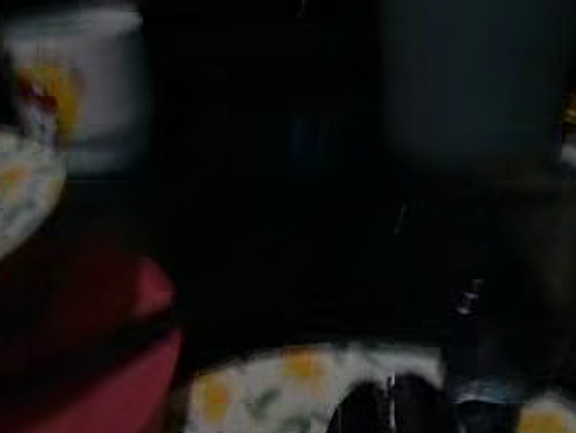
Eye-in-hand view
i need the depth for point (564, 358)

25.3 centimeters, roughly.

Tell me how far it is between point (568, 74) and point (315, 341).

Close to 23.2 centimeters.

How far is point (107, 163) from where the picture was taken?

The depth is 43.3 centimeters.

